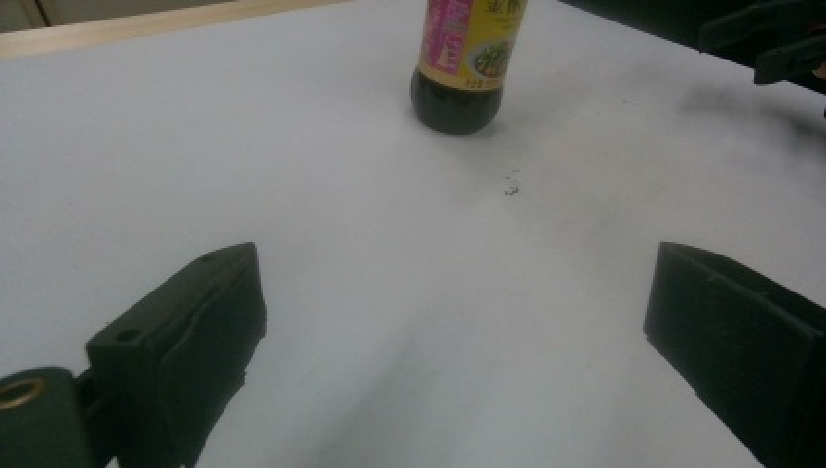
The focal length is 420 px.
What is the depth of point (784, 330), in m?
0.063
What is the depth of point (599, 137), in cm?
32.8
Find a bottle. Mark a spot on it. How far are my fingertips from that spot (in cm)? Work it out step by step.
Where the fingertips would meet: at (449, 262), depth ≈ 11.4 cm
Bottle: at (472, 26), depth ≈ 24.4 cm
Forward = object depth − fingertip depth = 24.4 − 11.4 = 13.0 cm
Right of the fingertips ≈ 2.5 cm
Down from the fingertips ≈ -12.8 cm
Total distance = √(forward² + right² + down²) = √(13.0² + 2.5² + (-12.8)²) = 18.4 cm
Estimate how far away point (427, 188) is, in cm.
25.5
